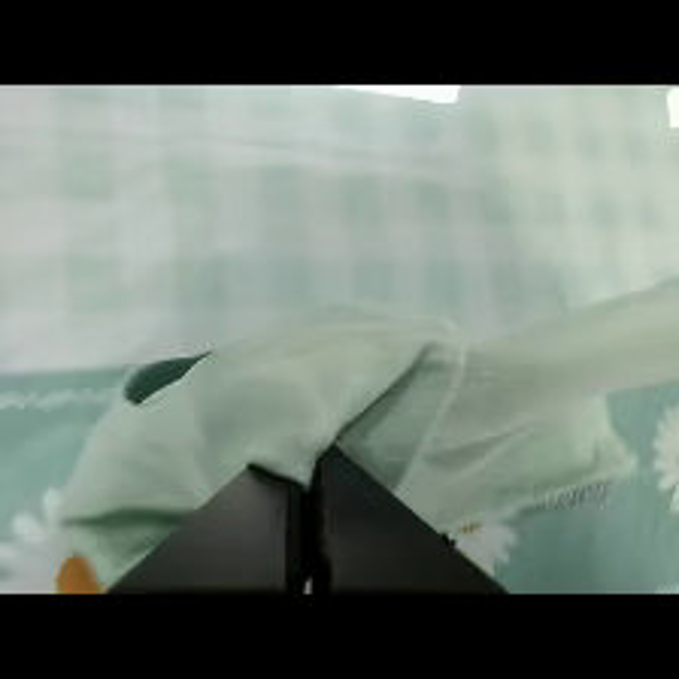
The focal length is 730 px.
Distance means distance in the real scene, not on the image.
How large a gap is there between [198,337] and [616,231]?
1.670 ft

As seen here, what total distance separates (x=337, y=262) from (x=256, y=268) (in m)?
0.08

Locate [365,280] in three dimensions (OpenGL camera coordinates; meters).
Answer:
(0.042, 0.061, -0.623)

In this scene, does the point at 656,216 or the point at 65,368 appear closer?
the point at 65,368

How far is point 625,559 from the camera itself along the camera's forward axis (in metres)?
0.70

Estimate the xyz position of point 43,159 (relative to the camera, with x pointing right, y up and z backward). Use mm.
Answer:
(-192, 136, -514)

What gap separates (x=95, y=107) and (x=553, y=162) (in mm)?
480

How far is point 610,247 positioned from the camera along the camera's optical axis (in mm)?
790

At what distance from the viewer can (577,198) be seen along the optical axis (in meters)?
0.78

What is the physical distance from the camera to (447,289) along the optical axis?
0.66 metres

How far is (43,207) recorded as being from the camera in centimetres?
50.6

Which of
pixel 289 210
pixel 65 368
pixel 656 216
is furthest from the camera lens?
pixel 656 216

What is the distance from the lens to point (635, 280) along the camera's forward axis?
2.616 ft

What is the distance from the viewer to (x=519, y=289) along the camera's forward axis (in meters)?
0.71

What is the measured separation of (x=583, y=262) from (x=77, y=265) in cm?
51.6

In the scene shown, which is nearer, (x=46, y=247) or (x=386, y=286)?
(x=46, y=247)

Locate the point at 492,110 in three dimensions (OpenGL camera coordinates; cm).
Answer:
(18.2, 24.9, -75.1)

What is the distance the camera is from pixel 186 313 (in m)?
0.54

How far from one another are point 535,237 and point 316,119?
257 millimetres

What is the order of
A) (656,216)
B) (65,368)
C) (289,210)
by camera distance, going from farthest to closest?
1. (656,216)
2. (289,210)
3. (65,368)

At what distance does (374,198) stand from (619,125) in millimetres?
383

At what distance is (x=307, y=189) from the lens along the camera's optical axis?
616mm
